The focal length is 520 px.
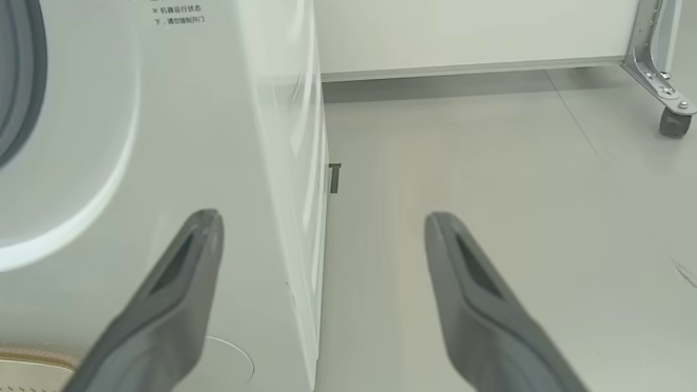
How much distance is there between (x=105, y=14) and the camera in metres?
0.28

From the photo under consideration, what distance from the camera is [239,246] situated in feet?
1.24

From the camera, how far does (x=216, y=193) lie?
345 millimetres

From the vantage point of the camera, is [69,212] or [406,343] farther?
[406,343]

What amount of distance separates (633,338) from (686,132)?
45.3 centimetres

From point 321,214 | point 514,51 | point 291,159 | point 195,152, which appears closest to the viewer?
point 195,152

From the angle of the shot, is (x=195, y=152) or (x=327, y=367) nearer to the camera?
(x=195, y=152)

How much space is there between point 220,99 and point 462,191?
550 millimetres

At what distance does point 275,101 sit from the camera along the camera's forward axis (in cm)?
36.4

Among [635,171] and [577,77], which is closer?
[635,171]

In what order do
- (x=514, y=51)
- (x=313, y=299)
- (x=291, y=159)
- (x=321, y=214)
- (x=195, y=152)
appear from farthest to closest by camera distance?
1. (x=514, y=51)
2. (x=321, y=214)
3. (x=313, y=299)
4. (x=291, y=159)
5. (x=195, y=152)

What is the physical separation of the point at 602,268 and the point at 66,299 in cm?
59.3

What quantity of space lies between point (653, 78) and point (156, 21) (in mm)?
890

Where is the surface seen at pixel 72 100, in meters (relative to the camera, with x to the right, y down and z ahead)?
(-0.177, -0.061, 0.317)

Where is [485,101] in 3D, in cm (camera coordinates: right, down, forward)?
(25.2, -17.6, 99.2)

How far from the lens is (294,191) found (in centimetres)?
43.8

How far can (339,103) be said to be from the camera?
3.363 ft

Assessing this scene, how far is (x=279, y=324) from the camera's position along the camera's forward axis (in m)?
0.44

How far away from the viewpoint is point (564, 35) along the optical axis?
0.92 meters

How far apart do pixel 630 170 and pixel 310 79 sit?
1.690 feet

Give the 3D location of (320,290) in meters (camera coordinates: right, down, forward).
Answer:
(-0.033, 0.106, 0.592)

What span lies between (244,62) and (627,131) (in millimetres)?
790

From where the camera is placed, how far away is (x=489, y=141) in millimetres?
888
